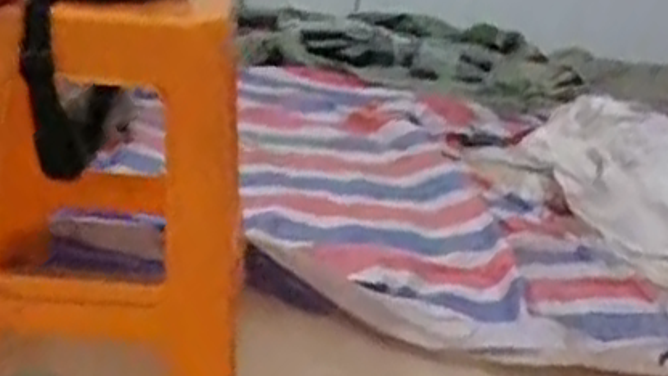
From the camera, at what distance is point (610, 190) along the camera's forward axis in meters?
1.743

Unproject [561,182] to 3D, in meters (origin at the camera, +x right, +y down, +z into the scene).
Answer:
(0.398, -0.010, 1.806)

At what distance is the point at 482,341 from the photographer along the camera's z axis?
1411mm

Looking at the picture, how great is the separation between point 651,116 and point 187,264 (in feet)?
3.927

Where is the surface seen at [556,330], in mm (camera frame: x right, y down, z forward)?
(320, 204, 1485)

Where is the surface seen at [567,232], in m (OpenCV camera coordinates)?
(0.373, 0.070, 1.646)

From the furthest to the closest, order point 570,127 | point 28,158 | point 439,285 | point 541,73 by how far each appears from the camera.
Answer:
1. point 541,73
2. point 570,127
3. point 439,285
4. point 28,158

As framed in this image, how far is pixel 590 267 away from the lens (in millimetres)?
1641

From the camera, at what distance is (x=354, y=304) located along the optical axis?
1.471 metres

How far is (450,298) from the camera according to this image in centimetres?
149.5

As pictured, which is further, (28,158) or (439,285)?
(439,285)

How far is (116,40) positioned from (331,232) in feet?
2.524

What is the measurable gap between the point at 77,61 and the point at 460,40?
5.451ft

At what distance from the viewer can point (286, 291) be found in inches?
59.18

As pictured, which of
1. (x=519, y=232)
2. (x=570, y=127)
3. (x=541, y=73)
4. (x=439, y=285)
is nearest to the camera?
(x=439, y=285)

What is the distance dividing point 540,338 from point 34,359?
72.4cm

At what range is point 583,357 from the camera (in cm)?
151.3

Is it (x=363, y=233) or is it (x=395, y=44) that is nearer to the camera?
(x=363, y=233)

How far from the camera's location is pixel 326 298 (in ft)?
4.861

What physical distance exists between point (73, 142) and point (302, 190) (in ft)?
2.308

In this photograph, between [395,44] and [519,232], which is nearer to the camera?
[519,232]

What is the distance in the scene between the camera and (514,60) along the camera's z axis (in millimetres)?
2551

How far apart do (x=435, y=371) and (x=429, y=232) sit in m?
0.306
